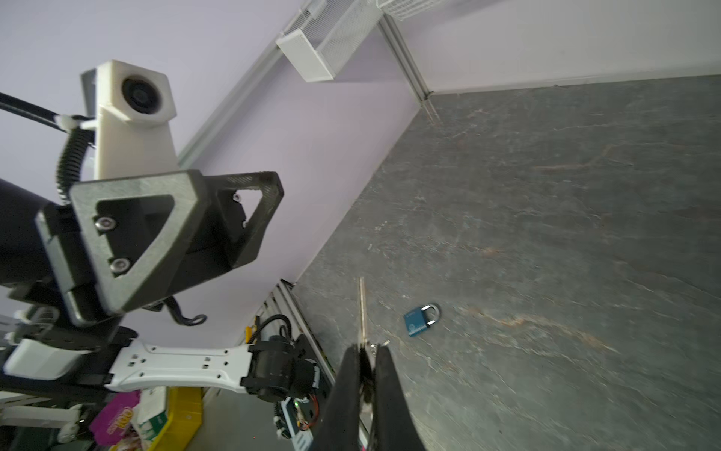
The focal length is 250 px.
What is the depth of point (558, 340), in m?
0.32
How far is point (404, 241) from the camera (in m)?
0.56
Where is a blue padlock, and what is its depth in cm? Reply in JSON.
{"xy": [417, 323], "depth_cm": 43.3}
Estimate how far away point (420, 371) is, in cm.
40.3
